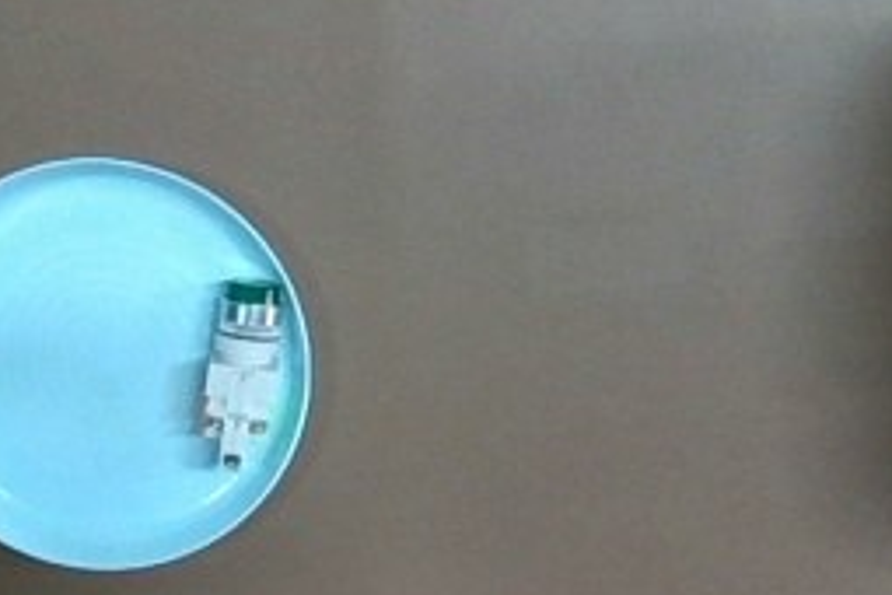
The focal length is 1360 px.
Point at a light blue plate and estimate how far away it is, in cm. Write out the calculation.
Pixel: (54, 309)
Edges: (99, 159), (99, 568)
Size in the image = 568 - 159 = 409 px
Real size ≈ 18.4 cm
Distance = focal length · real size / size in the image = 1360 · 18.4 / 409 = 61.2 cm
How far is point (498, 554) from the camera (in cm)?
62.9
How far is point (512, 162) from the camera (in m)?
0.59
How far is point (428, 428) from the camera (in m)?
0.62
